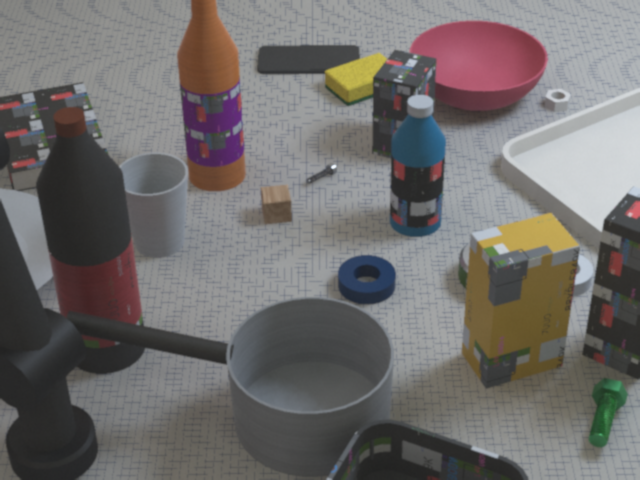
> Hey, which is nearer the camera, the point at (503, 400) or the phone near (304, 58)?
The point at (503, 400)
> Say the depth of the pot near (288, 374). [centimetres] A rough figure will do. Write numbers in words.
One hundred thirty-eight centimetres
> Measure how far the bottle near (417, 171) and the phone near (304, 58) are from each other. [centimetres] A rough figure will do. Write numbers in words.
Forty-five centimetres
